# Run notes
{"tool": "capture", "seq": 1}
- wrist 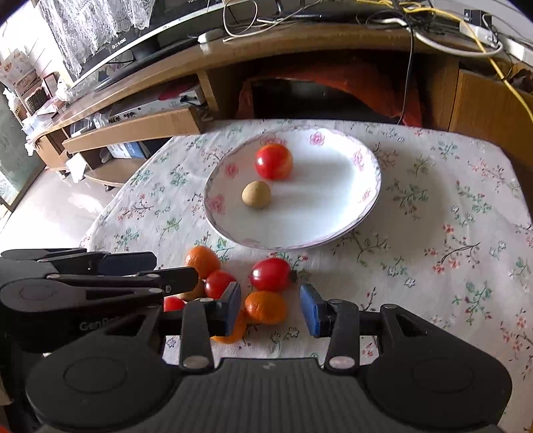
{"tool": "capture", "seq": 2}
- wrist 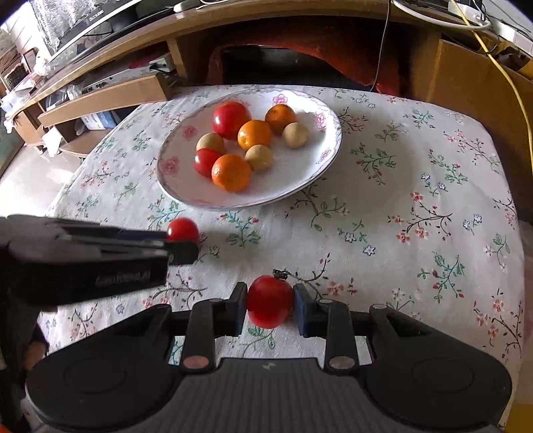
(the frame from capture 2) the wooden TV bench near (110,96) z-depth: 38.5cm.
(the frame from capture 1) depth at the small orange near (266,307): 17.6cm.
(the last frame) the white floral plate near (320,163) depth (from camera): 20.3cm.
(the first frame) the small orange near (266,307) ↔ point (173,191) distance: 23.0cm.
